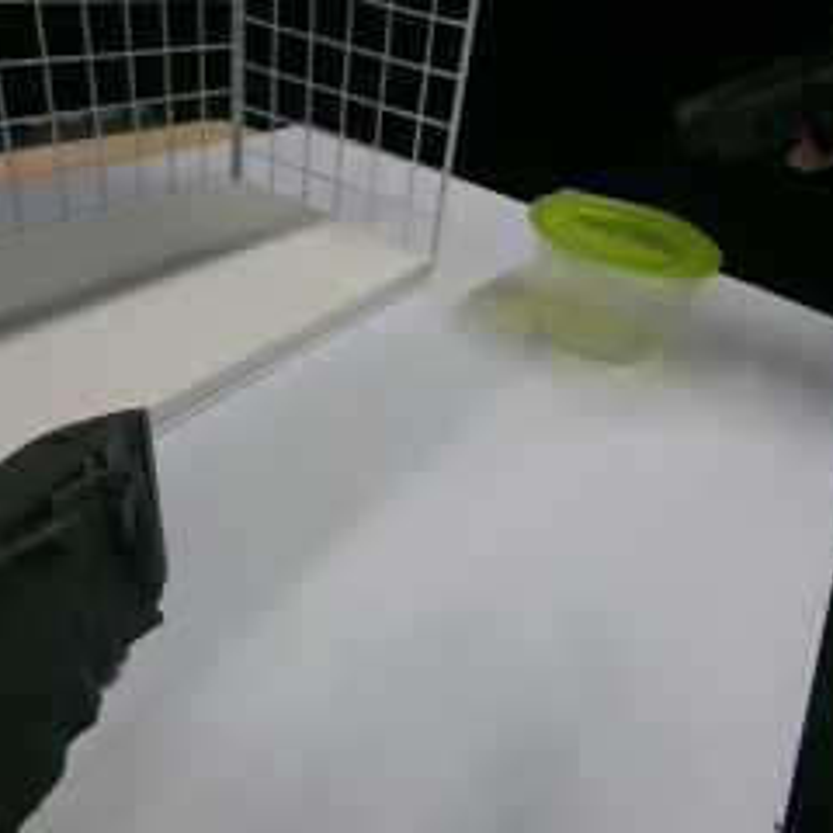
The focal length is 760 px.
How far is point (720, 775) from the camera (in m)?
0.216
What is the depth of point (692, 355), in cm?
43.5
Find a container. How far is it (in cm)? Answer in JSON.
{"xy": [626, 258], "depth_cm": 37.4}
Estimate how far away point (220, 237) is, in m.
0.416
